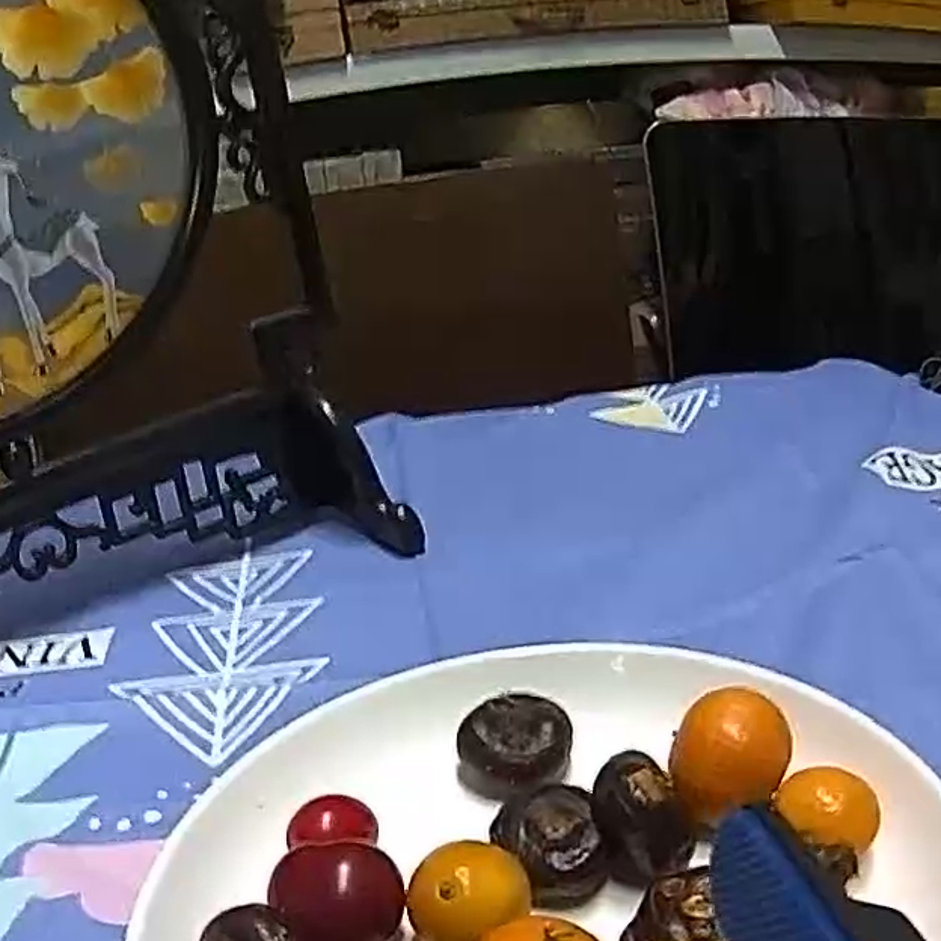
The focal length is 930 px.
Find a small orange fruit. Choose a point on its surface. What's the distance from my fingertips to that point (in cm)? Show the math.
Where the fingertips would meet: at (332, 795), depth ≈ 13.1 cm
Small orange fruit: at (468, 885), depth ≈ 24.5 cm
Forward = object depth - fingertip depth = 24.5 - 13.1 = 11.4 cm
Right of the fingertips ≈ 3.8 cm
Down from the fingertips ≈ 5.8 cm
Total distance = √(forward² + right² + down²) = √(11.4² + 3.8² + 5.8²) = 13.3 cm
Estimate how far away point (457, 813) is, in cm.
31.9
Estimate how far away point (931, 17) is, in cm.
94.0
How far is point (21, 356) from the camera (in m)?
0.455
